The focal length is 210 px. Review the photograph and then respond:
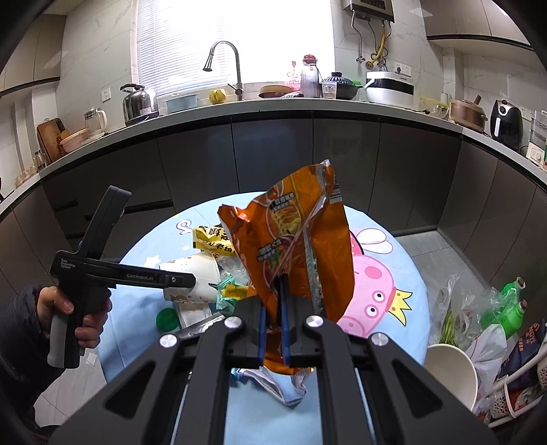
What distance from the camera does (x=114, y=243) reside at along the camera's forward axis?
3.352ft

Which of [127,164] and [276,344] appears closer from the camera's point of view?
[276,344]

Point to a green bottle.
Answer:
[513, 308]

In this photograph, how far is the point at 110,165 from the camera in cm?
76.4

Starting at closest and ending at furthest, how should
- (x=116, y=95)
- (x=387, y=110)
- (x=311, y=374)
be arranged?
1. (x=311, y=374)
2. (x=387, y=110)
3. (x=116, y=95)

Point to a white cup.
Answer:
[451, 373]

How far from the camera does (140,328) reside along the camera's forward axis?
23.1cm

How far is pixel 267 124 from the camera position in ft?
2.555

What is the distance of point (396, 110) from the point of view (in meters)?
0.756

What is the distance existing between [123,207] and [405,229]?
1.448 m

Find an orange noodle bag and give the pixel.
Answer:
(297, 246)

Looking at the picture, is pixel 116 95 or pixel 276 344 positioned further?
pixel 116 95

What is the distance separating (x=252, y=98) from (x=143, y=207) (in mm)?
908

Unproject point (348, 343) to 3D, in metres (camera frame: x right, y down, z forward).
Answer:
(0.027, 0.042, 0.065)

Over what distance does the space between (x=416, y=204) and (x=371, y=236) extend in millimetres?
1008

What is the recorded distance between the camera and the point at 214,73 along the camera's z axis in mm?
1030

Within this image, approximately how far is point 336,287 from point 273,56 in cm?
141.0

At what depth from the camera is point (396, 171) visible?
947mm

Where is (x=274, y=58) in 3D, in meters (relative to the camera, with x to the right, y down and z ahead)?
(0.001, -1.058, 1.006)

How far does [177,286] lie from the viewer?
21.8 centimetres
